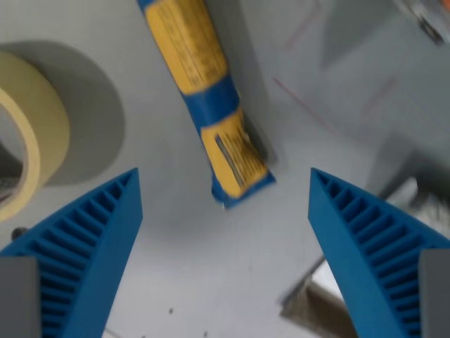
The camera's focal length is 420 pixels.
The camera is 26.8 cm above the table.
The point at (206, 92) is 3.2 cm above the table.
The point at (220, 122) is 3.2 cm above the table.
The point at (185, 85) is 3.0 cm above the table.
